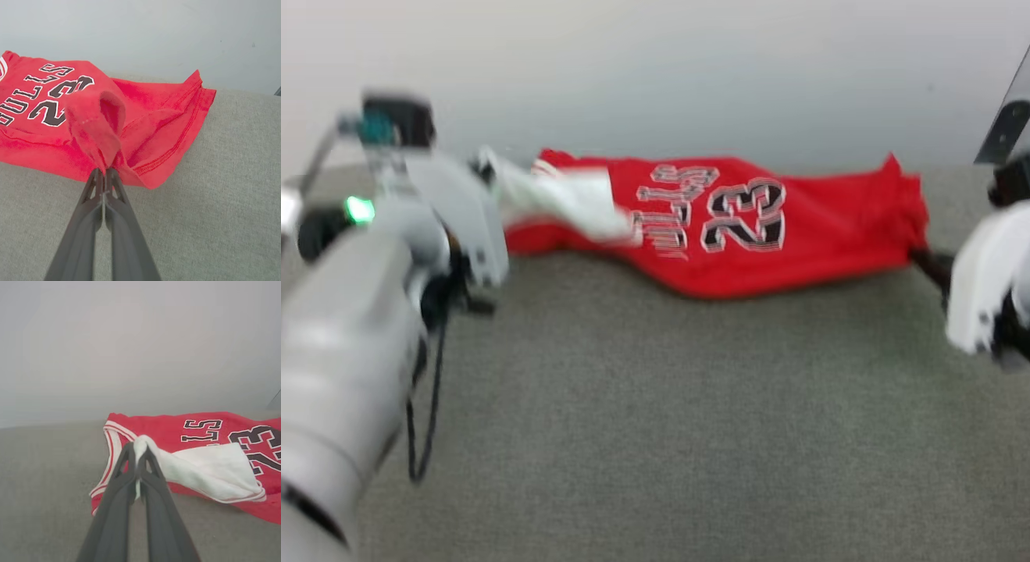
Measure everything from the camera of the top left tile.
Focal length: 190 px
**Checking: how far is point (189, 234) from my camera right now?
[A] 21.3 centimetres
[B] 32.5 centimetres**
A

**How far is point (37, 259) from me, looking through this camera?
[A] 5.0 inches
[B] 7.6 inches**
B

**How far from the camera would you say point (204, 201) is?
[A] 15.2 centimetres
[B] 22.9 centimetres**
B

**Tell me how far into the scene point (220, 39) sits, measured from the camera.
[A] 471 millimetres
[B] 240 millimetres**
A

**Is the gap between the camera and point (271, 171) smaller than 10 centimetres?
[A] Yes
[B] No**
B

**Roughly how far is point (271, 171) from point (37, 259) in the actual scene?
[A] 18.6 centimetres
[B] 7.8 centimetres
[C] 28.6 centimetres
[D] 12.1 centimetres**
C

